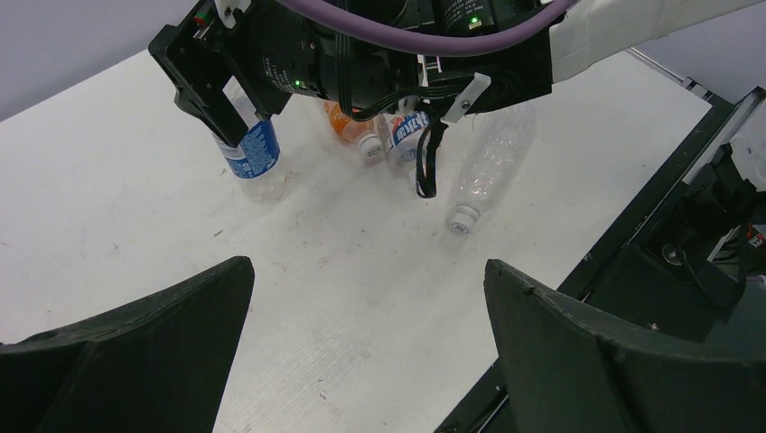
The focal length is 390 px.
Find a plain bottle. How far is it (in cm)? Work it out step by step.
Pixel: (499, 152)
Edges: (468, 157), (515, 176)
Apparent span = sqrt((515 - 468)^2 + (176 - 157)^2) = 51 px
True span ≈ 7.1 cm
Distance = focal length * true span / apparent span = 390 * 7.1 / 51 = 54.3 cm
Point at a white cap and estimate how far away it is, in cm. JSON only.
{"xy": [463, 218], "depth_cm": 48.0}
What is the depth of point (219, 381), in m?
0.121
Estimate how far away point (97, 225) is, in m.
0.493
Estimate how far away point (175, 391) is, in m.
0.094
